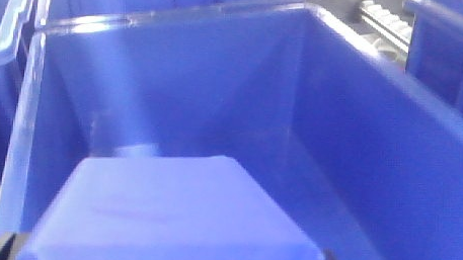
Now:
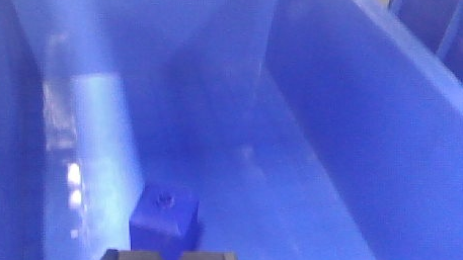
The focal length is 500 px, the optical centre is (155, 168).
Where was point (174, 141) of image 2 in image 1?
hidden
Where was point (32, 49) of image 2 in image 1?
[80, 121]
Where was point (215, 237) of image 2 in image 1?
out of view
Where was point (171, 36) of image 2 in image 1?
[204, 107]
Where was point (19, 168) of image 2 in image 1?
hidden
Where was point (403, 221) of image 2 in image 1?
out of view
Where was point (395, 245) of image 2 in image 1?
out of view
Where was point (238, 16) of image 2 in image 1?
[265, 87]
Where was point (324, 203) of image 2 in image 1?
[358, 252]
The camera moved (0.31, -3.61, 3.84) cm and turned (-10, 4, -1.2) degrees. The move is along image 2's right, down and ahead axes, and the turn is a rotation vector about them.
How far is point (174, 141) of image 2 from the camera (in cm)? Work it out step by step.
Same point in image 1: hidden, so can't triangulate
Depth by eye ≈ 54.6 cm
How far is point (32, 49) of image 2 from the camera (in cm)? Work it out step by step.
Same point in image 1: (80, 121)
Lens distortion: small
Corrected for the turn = (80, 121) rotated by (10, -4, 1.2) degrees = (43, 27)
Disparity in y = 27 - 49 = -22 px
Pixels from centre = 27 - 168 = -141 px
Depth = (focal length * move down - pixels from centre * move ahead) / disparity = (500 * (-3.61) - (-141) * 3.84) / (-22) = (-1805 - (-541.44)) / (-22) = -1263.56 / (-22) = 57.4 cm
